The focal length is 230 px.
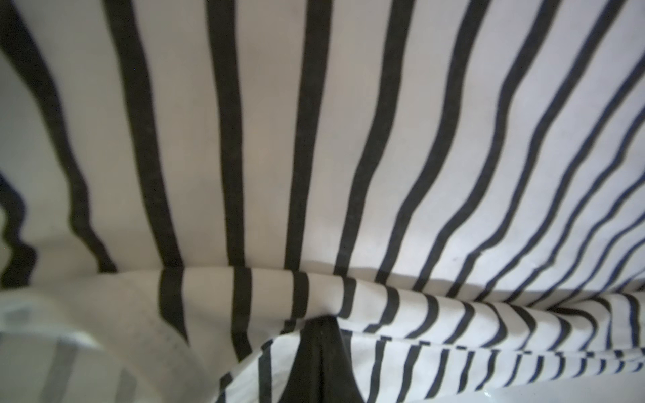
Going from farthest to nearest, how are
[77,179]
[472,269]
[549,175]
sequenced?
[472,269] > [549,175] > [77,179]

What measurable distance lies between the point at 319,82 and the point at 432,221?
0.067 metres

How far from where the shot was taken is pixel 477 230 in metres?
0.097

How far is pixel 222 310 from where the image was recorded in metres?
0.082

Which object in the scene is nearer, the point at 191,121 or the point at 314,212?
the point at 191,121

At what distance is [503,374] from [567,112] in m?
0.164

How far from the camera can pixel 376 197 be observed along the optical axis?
0.084m

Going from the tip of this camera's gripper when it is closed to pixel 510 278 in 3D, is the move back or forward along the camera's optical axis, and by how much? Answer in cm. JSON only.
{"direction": "forward", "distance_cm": 2.4}

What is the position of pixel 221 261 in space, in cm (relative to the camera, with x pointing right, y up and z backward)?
(-3.7, -2.1, -8.4)

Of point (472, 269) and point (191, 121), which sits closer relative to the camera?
point (191, 121)

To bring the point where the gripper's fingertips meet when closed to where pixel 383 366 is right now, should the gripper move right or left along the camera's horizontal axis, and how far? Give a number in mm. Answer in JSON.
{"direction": "right", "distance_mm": 36}

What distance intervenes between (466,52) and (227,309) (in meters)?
0.110

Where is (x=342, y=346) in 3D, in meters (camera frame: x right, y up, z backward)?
(0.007, -0.045, -0.075)

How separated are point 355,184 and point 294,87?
36 millimetres

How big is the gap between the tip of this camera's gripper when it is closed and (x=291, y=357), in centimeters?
2.1

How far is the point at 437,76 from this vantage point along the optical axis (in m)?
0.066

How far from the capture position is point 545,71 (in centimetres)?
7.0

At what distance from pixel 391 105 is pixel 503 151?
47 millimetres

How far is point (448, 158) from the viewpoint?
0.258 ft

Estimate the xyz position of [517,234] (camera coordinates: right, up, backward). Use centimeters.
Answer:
(8.9, -1.4, -10.2)

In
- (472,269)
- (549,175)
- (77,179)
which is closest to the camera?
(77,179)

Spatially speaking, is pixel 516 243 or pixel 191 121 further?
pixel 516 243

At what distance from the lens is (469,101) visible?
0.232ft

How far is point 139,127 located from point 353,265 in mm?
86

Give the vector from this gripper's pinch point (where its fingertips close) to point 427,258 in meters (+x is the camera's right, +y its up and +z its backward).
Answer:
(0.050, 0.026, -0.009)

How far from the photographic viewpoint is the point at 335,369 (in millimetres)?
65

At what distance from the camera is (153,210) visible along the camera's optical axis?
0.231 ft
